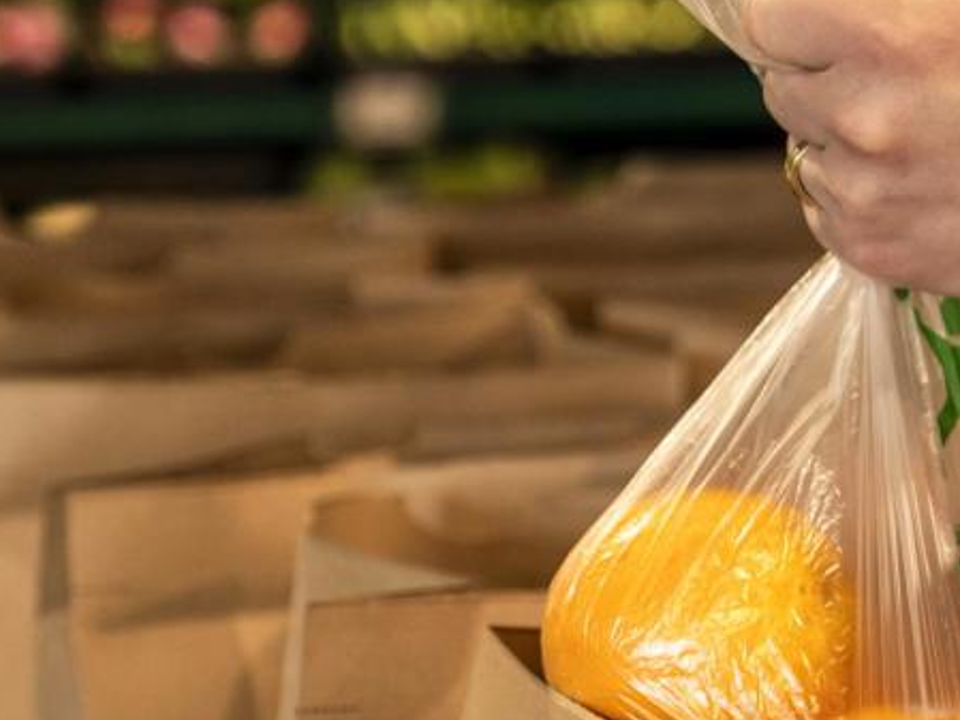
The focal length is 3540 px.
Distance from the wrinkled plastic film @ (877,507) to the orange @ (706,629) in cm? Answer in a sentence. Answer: Going straight from the orange @ (706,629) to the wrinkled plastic film @ (877,507) covers 8.1cm.
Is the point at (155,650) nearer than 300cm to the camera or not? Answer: yes
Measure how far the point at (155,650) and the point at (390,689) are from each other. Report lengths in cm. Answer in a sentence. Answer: The 3D distance between the point at (155,650) and the point at (390,689) comes to 13.6cm.
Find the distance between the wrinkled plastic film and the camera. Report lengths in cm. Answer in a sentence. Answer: Along the camera's viewing axis, the wrinkled plastic film is 109.0cm out.
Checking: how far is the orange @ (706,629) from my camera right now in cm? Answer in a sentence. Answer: Looking through the camera, the orange @ (706,629) is about 103.8cm away.
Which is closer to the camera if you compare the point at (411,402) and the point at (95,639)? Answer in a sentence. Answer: Depth-wise, of the point at (411,402) and the point at (95,639), the nearer is the point at (95,639).
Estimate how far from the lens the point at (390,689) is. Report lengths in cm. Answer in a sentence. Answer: The camera sees the point at (390,689) at a depth of 113.1cm.
